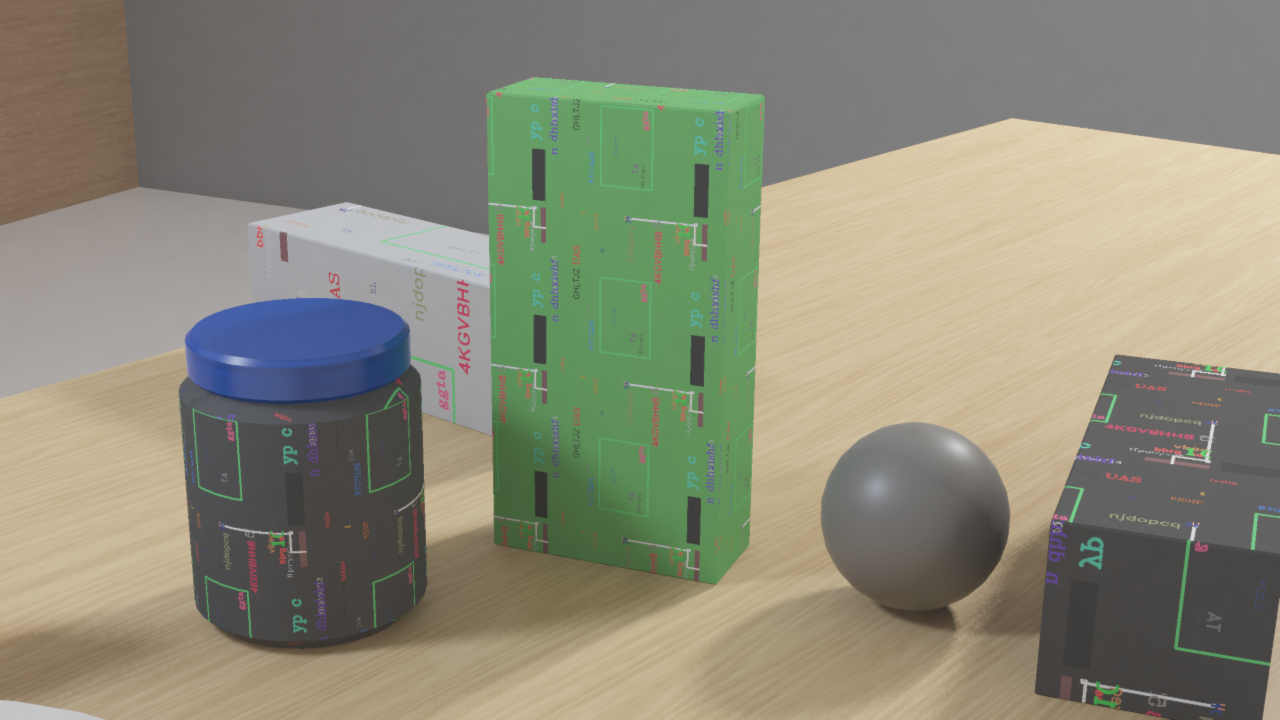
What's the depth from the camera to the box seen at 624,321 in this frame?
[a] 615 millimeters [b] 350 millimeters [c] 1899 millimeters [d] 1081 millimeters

a

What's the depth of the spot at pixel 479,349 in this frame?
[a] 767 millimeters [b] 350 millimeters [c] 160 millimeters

a

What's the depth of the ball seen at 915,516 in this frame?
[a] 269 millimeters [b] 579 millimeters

b

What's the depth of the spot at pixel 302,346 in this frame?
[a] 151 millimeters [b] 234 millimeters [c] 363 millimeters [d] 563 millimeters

d

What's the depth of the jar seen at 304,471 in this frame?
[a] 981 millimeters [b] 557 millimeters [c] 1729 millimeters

b

